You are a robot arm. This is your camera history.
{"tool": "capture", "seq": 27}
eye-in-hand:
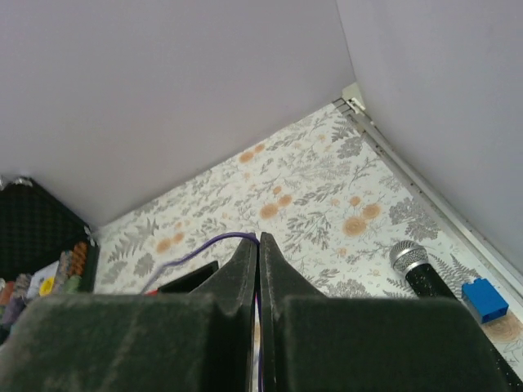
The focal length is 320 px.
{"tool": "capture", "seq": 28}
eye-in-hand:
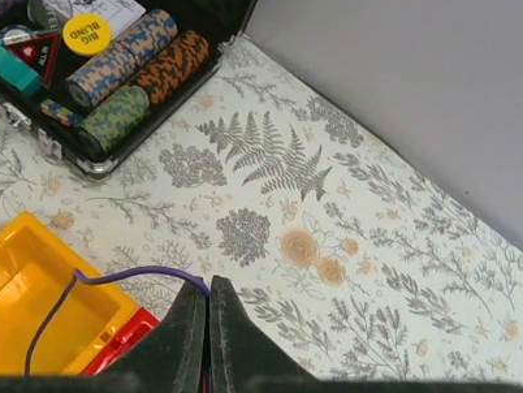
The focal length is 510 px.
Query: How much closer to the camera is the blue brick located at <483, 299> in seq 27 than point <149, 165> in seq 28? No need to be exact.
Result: 14 centimetres
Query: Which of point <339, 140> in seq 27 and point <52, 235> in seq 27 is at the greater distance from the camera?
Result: Point <52, 235> in seq 27
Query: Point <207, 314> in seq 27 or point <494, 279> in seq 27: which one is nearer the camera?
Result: Point <207, 314> in seq 27
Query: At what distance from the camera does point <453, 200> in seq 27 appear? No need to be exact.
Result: Approximately 51 centimetres
